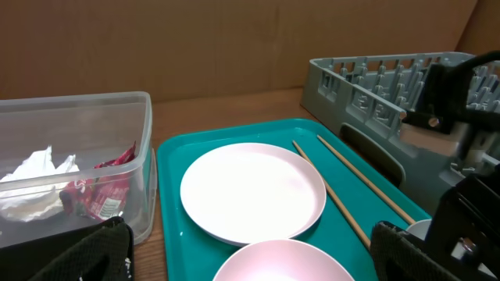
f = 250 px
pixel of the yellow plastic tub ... no yellow plastic tub visible
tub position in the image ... column 78, row 148
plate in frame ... true
